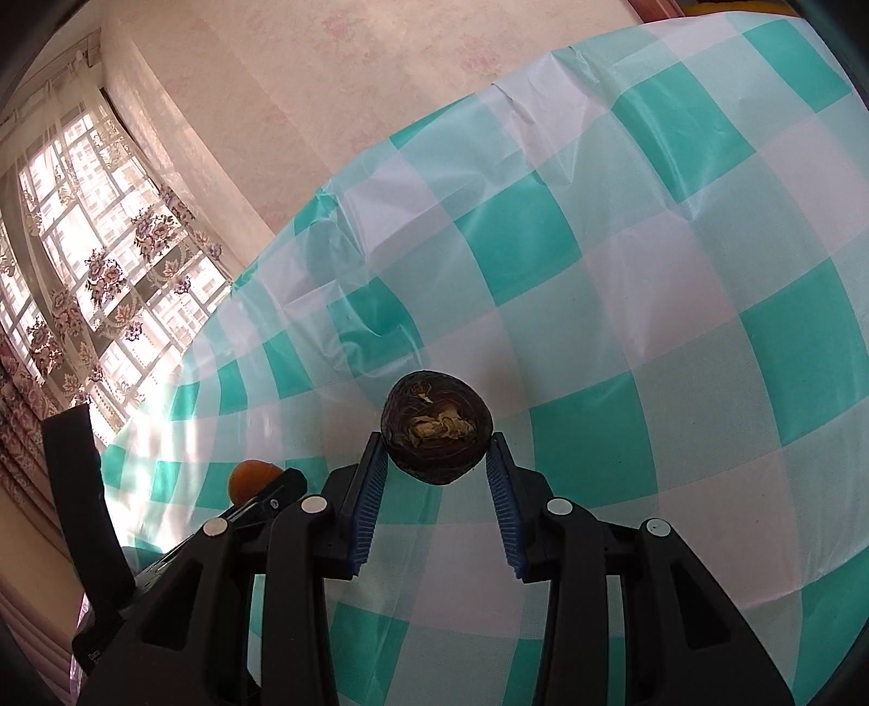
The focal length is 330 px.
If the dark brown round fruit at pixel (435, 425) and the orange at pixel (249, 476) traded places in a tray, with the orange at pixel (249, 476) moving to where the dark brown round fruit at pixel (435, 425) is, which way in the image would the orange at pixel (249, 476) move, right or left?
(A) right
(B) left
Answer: (A) right
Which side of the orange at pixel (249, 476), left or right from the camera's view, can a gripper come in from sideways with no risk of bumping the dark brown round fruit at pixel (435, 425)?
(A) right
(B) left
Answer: (B) left
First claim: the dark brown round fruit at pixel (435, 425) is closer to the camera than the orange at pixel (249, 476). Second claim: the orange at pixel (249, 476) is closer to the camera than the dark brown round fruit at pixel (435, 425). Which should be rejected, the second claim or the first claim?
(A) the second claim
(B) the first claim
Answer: (A) the second claim
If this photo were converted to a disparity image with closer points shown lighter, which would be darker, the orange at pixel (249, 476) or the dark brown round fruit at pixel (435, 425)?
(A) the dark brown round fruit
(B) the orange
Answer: (B) the orange
